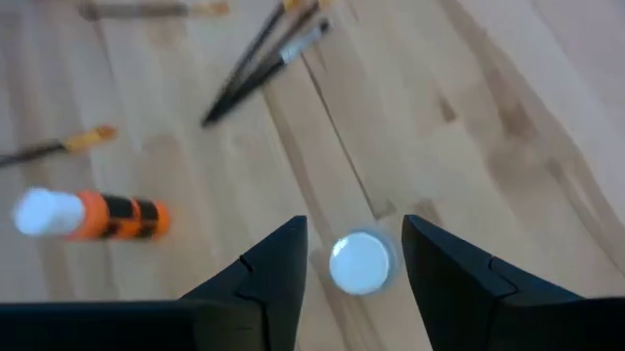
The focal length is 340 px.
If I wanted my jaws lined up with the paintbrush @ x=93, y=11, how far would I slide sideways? 26.0 cm left.
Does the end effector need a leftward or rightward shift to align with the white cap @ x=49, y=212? Left.
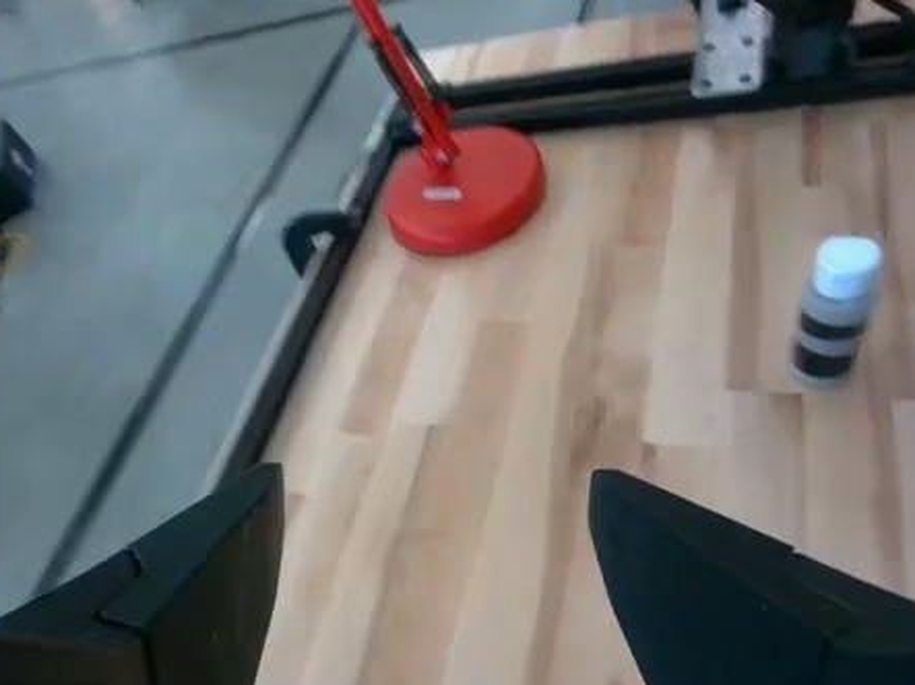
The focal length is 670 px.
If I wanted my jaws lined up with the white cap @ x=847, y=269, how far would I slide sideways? 22.5 cm right.
